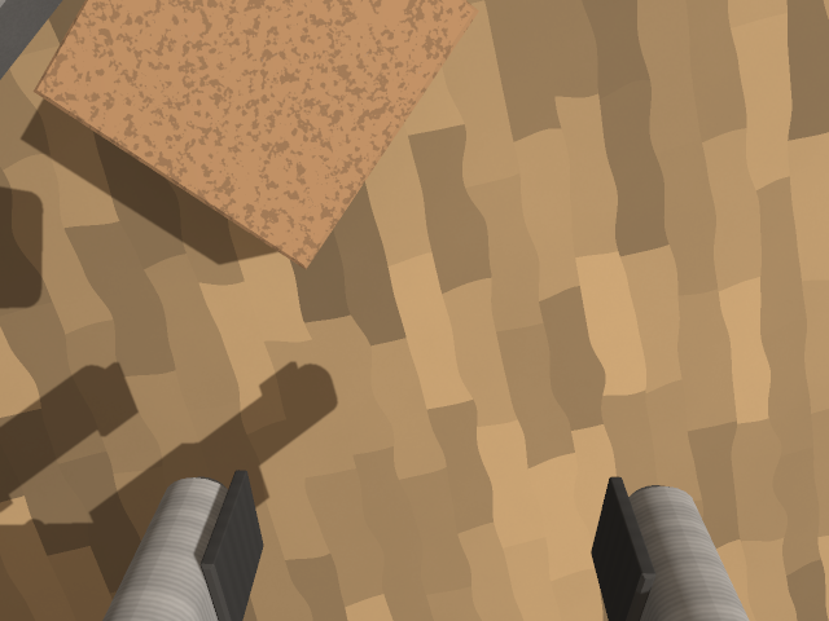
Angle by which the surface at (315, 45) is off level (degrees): 0
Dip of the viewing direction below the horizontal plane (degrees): 76
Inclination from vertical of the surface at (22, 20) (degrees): 0
